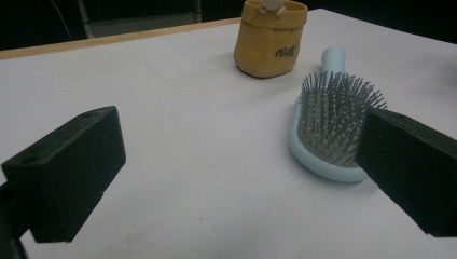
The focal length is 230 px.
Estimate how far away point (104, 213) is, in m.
0.141
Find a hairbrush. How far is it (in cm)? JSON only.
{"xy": [329, 124], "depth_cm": 16.5}
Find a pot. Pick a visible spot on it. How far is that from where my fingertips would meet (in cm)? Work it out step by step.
Where the fingertips would meet: pixel (239, 119), depth ≈ 10.8 cm
Pot: pixel (269, 37), depth ≈ 26.0 cm
Forward = object depth − fingertip depth = 26.0 − 10.8 = 15.2 cm
Right of the fingertips ≈ 4.1 cm
Down from the fingertips ≈ -9.8 cm
Straight-line distance = √(forward² + right² + down²) = √(15.2² + 4.1² + (-9.8)²) = 18.5 cm
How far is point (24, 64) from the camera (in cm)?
28.7
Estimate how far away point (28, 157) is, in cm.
5.3
